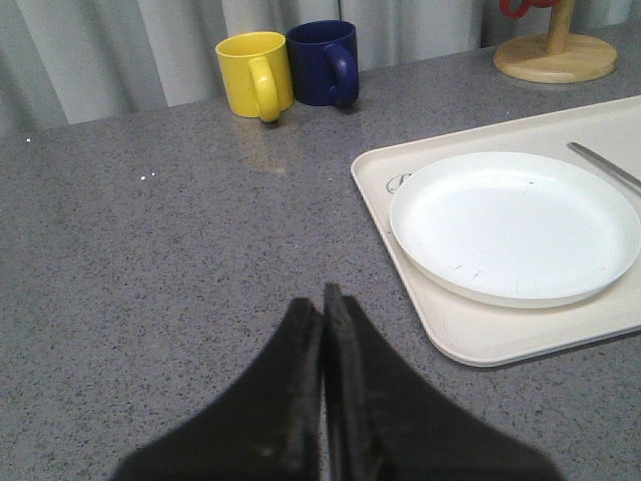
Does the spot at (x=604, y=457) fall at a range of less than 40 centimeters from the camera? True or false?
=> true
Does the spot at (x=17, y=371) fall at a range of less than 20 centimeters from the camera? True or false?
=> false
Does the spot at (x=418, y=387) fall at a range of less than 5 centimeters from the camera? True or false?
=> false
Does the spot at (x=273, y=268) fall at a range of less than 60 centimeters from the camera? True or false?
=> true
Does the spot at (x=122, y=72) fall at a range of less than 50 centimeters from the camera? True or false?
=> false
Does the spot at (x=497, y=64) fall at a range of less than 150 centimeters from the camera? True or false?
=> true
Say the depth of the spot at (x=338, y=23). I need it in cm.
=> 63.8
